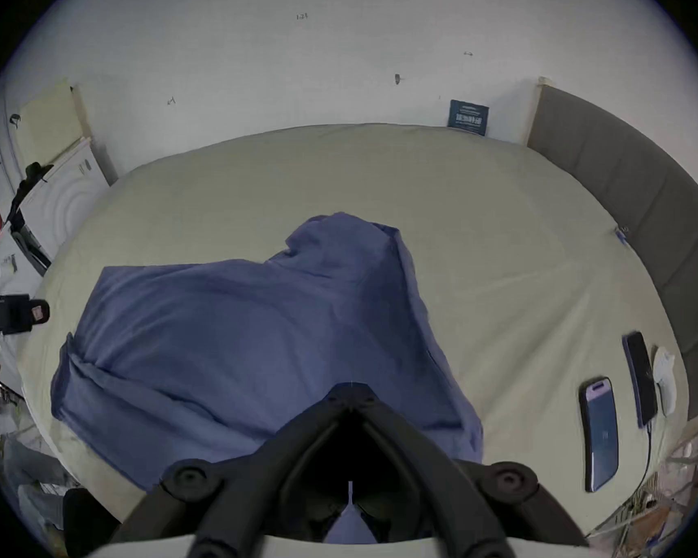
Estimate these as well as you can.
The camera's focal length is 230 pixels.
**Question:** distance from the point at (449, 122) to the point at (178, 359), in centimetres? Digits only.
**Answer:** 110.0

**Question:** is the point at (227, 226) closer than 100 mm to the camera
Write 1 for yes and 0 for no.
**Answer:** 0

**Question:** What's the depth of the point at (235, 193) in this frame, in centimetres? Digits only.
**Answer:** 42.8

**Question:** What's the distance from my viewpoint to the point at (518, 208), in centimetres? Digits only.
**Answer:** 36.1

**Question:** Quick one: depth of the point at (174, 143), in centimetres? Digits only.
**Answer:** 79.1

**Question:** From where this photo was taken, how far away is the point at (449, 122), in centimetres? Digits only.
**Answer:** 75.5

